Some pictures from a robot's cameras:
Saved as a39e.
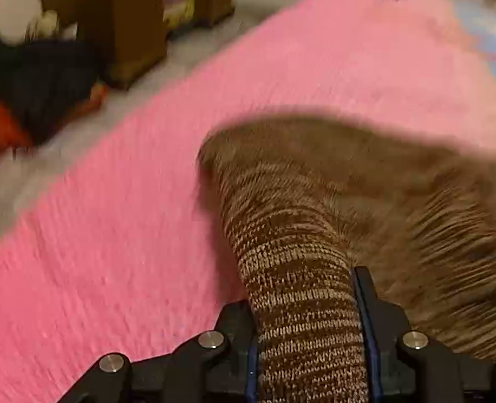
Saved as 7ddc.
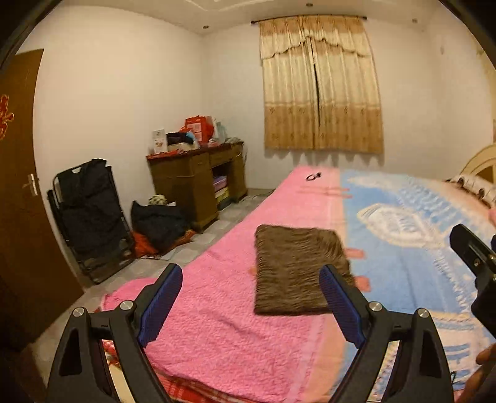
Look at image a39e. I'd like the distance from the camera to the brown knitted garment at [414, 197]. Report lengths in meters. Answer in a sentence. Along the camera's viewing axis, the brown knitted garment at [414, 197] is 0.156 m out.
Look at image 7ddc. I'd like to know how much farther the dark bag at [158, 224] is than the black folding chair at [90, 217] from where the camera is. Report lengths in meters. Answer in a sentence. The extra depth of the dark bag at [158, 224] over the black folding chair at [90, 217] is 0.458 m.
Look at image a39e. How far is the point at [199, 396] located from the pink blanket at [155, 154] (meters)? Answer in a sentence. Between the point at [199, 396] and the pink blanket at [155, 154], the distance is 0.154 m.
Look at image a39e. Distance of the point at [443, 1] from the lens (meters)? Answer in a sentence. Seen from the camera, the point at [443, 1] lies at a depth of 0.640 m.
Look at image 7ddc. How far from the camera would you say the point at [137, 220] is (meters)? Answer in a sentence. The point at [137, 220] has a depth from the camera of 1.375 m.
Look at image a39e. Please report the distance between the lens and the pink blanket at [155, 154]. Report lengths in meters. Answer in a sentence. The camera sees the pink blanket at [155, 154] at a depth of 0.192 m.
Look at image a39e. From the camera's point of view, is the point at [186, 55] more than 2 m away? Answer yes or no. no
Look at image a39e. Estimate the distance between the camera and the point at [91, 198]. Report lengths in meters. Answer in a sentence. The distance between the camera and the point at [91, 198] comes out to 0.173 m.
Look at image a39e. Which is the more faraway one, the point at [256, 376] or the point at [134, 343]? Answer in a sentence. As for the point at [256, 376] and the point at [134, 343], the farther away is the point at [134, 343].
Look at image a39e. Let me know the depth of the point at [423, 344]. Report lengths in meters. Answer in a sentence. The range from the camera to the point at [423, 344] is 0.069 m.
